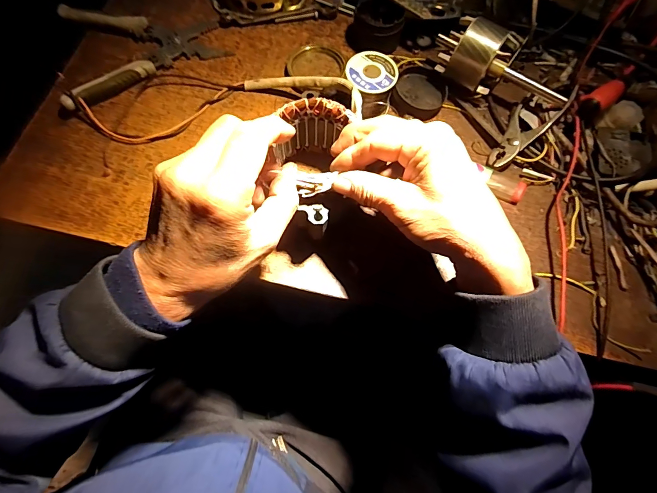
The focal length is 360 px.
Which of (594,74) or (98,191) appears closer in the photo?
(98,191)

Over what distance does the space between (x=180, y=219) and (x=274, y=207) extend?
0.065 metres

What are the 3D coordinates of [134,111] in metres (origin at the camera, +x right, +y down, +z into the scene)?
(-0.209, -0.146, 0.384)

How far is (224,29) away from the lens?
1.412 ft

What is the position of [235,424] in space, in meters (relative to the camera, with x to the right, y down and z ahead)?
(-0.135, 0.257, 0.518)

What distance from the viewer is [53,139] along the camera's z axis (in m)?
0.366

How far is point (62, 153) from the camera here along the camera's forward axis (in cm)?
36.3

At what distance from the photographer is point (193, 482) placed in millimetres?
309

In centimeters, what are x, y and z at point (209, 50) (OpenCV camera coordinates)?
(-14.0, -23.1, 41.8)

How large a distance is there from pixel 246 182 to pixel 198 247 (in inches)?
1.92

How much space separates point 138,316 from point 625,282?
419 mm

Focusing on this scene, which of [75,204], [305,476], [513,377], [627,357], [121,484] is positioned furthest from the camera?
[305,476]

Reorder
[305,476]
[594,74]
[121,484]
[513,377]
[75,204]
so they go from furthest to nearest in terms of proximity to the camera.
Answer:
[305,476] > [594,74] > [75,204] > [121,484] > [513,377]

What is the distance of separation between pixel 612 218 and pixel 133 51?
0.556m

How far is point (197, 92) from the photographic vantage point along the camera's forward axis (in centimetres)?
40.0

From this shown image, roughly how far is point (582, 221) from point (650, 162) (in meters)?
0.095

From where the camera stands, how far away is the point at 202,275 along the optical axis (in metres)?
0.226

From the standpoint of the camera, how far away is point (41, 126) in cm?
37.6

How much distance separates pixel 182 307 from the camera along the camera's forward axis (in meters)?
0.243

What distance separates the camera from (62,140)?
367mm

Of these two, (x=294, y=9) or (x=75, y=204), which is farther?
(x=294, y=9)

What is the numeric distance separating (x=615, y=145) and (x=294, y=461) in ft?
1.795

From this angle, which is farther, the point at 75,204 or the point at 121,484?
the point at 75,204
